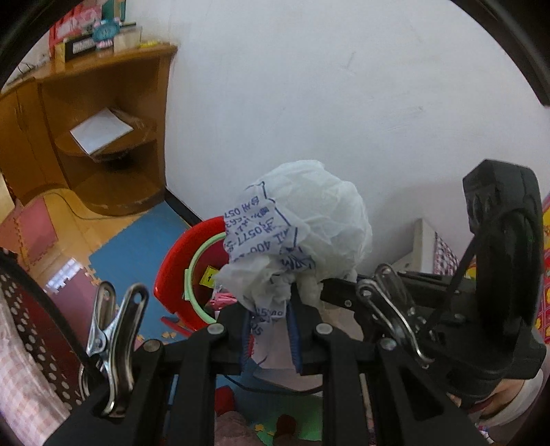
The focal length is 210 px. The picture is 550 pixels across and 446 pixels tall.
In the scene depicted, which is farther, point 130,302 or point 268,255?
point 268,255

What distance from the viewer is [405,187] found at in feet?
1.183

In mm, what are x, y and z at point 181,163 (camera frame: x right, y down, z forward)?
(-340, -287, 766)

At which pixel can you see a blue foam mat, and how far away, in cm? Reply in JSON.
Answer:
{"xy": [134, 237], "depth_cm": 90.1}

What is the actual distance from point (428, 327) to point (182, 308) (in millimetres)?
552

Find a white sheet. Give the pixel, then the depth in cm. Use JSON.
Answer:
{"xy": [101, 129], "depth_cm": 59.5}

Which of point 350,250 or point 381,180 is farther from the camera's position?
point 381,180

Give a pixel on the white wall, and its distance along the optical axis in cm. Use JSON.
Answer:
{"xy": [344, 103], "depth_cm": 33.1}

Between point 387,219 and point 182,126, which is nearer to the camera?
point 387,219

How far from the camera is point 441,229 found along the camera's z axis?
0.349 meters

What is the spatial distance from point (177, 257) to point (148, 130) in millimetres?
569

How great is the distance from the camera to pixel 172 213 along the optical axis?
1.034 metres

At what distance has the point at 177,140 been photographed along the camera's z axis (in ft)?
2.253

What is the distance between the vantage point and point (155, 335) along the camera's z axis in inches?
28.42

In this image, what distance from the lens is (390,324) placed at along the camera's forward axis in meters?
0.075

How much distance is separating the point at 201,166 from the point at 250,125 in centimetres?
29.2

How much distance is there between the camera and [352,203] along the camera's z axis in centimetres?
11.3

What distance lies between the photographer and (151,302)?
787mm

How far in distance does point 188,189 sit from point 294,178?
83.4 centimetres

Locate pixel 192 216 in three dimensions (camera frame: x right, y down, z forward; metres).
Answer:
(-0.355, -0.088, 0.969)
